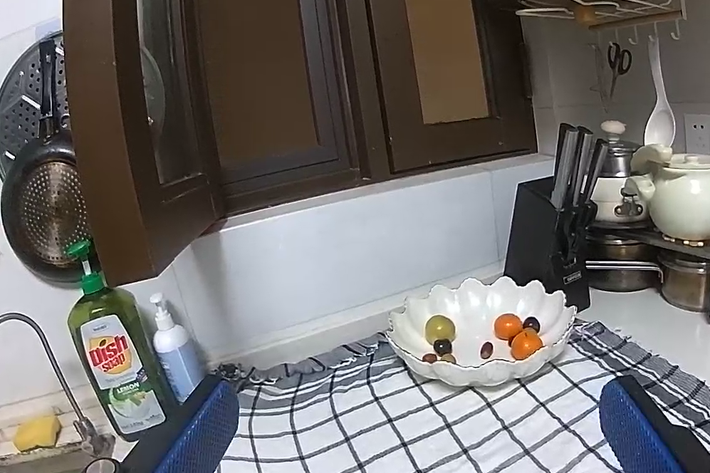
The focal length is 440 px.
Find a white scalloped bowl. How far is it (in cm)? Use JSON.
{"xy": [473, 304], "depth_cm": 75.8}
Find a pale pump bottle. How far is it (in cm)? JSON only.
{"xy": [172, 342], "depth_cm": 56.1}
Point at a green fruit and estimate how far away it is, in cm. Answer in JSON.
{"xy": [437, 327], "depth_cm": 67.8}
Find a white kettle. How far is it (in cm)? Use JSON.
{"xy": [686, 191], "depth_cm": 59.2}
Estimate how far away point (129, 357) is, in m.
0.49
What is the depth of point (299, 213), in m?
0.68
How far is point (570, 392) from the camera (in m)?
0.53
